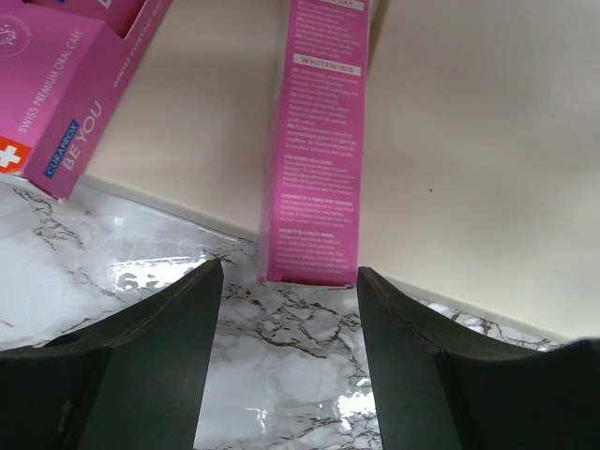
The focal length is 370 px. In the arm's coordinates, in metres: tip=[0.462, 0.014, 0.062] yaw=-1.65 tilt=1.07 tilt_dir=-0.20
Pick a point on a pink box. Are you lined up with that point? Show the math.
Pink box: at (309, 232)
Spot straight below the gripper: (286, 275)
Error right in the image ≈ 0.004 m
Error up in the image ≈ 0.013 m
Image right, in the arm's axes = (cos(yaw), sin(yaw)) = (cos(-1.65), sin(-1.65)) = (-0.079, -0.997)
Image up, in the arm's axes = (-sin(yaw), cos(yaw)) = (0.997, -0.079)
Move = error right · image right + error up · image up = 0.004 · (-0.079, -0.997) + 0.013 · (0.997, -0.079) = (0.013, -0.005) m
Target = tip + move = (0.462, 0.014) + (0.013, -0.005) = (0.475, 0.009) m
Distance to move = √(0.013² + (-0.005)²) = 0.014 m
Lined up (within 0.02 m)? 0.014 < 0.02, so yes
